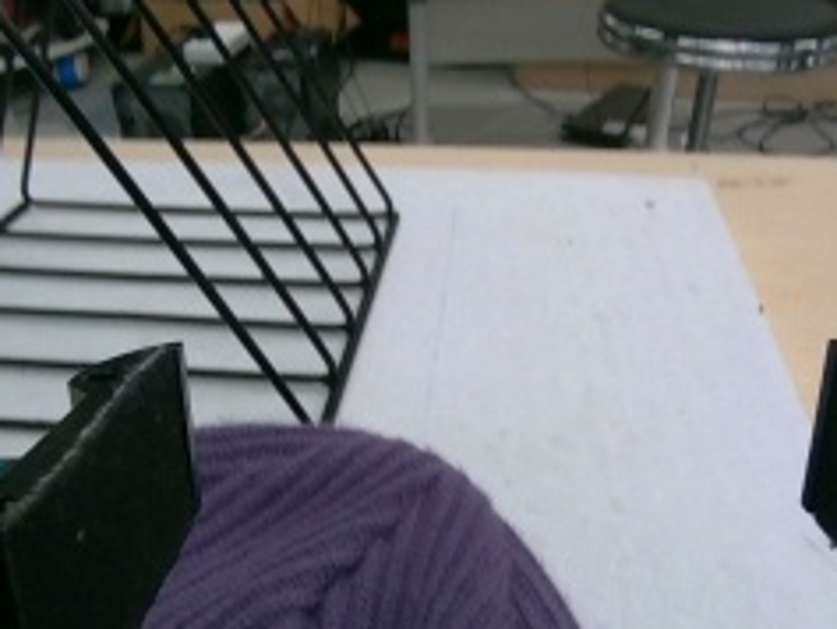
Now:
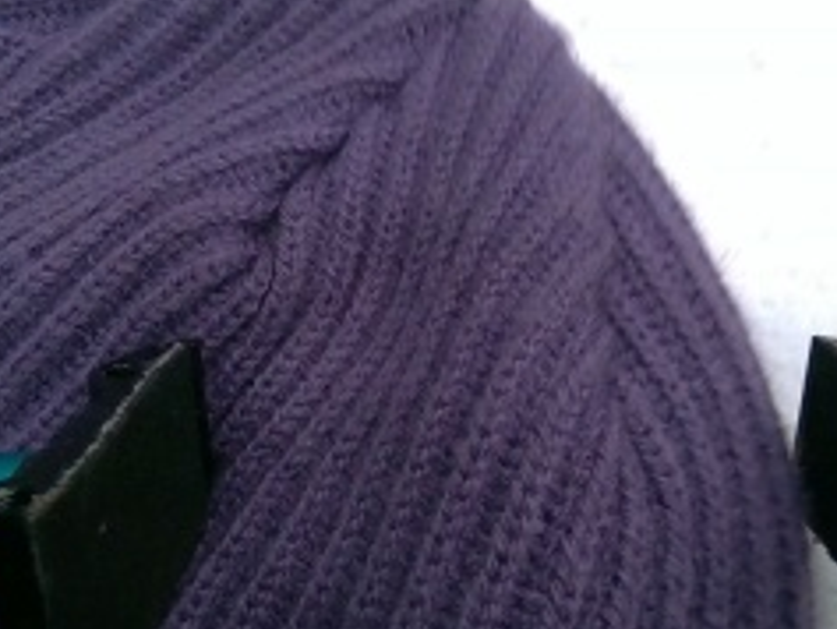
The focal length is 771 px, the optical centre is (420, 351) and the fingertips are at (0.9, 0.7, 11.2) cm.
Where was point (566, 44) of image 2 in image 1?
[490, 503]
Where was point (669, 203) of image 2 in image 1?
[552, 595]
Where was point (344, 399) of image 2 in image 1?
out of view
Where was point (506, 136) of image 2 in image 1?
[454, 556]
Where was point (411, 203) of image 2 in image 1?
[400, 596]
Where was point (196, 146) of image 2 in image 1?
[276, 563]
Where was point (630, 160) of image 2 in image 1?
[528, 569]
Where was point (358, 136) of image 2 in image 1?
[369, 556]
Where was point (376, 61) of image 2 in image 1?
[379, 514]
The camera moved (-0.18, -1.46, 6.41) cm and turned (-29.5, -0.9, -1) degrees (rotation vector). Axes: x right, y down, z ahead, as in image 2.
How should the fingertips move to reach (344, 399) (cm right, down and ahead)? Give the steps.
Match in image 1: out of view, so can't triangulate
Estimated depth ≈ 9.2 cm
Right of the camera = (x − centre x) × depth ÷ focal length = (344 − 420) × 9.2 ÷ 771 = -0.9 cm
Down from the camera = (y − centre y) × depth ÷ focal length = (399 − 351) × 9.2 ÷ 771 = 0.6 cm
Offset = (right, down, depth) − fingertips = (-0.9, 0.6, 9.2) − (0.9, 0.7, 11.2) = (-1.8, -0.1, -2.0) cm
Between the fingers? yes
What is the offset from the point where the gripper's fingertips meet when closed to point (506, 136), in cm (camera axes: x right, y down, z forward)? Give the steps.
Match in image 1: (454, 556)
Lens distortion: small
Corrected for the turn = (454, 556) rotated by (29.5, 0.9, 1) degrees = (466, 151)
Parallax in x = 466 − 506 = -40 px
Pixels from centre = 466 − 420 = 46 px
Depth = (focal length × move right − pixels from centre × move ahead) ÷ parallax = (771 × (-0.18) − 46 × 6.41) ÷ (-40) = (-138.78 − 294.86) ÷ (-40) = -433.64 ÷ (-40) = 10.8 cm
Right of the camera = (x − centre x) × depth ÷ focal length = (506 − 420) × 10.8 ÷ 771 = 1.2 cm
Down from the camera = (y − centre y) × depth ÷ focal length = (136 − 351) × 10.8 ÷ 771 = -3.0 cm
Offset = (right, down, depth) − fingertips = (1.2, -3.0, 10.8) − (0.9, 0.7, 11.2) = (0.3, -3.7, -0.4) cm
Between the fingers? no
